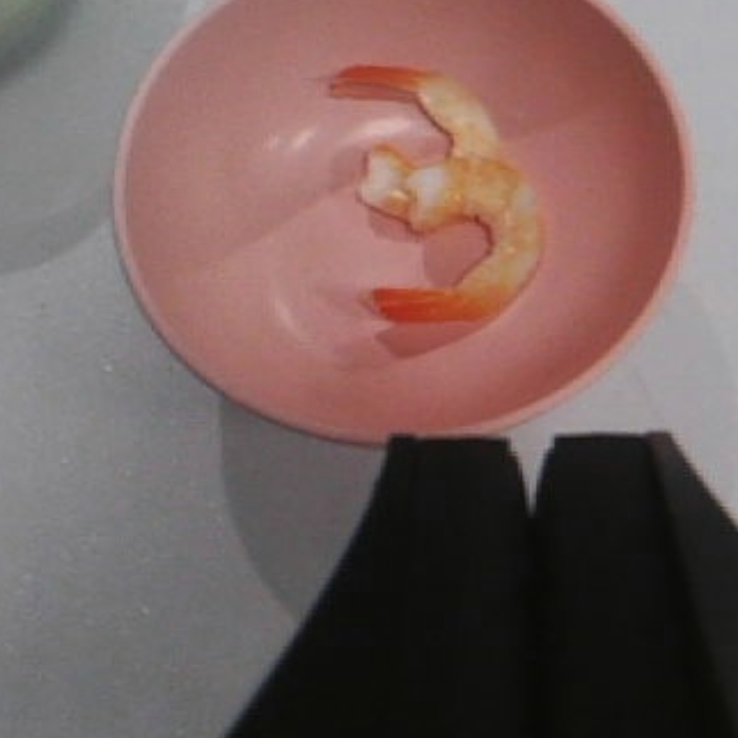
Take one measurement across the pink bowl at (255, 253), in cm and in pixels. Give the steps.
Physical size ≈ 13.6 cm
Edges: (114, 213), (688, 164)
Size in the image = √((688 - 114)² + (213 - 164)²) = 576 px
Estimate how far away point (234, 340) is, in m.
0.279
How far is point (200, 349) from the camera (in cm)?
25.5
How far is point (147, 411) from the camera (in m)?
0.298
